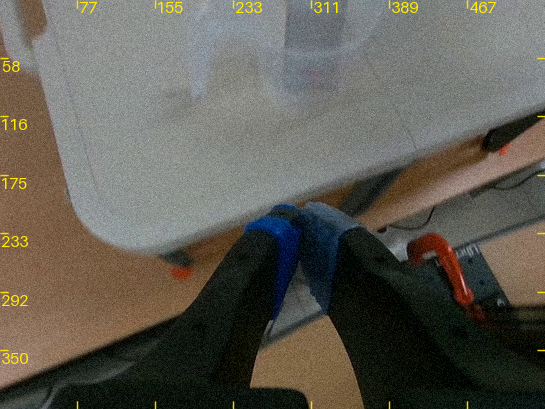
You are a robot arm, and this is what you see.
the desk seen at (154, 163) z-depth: 297 millimeters
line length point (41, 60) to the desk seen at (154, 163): 147 millimeters
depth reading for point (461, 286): 449 millimeters
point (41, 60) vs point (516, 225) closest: point (41, 60)
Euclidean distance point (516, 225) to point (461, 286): 159 millimeters
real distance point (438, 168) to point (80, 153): 474 millimeters
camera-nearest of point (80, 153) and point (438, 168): point (80, 153)
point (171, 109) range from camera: 311 millimeters
